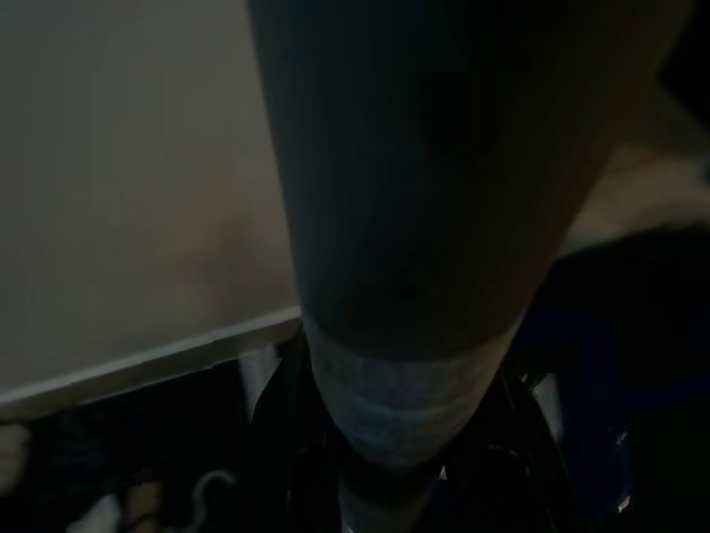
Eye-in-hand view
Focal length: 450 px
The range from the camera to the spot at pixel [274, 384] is 74 millimeters.
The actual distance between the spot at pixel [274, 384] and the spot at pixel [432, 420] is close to 27 millimeters.
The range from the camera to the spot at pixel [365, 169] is 44 millimeters.
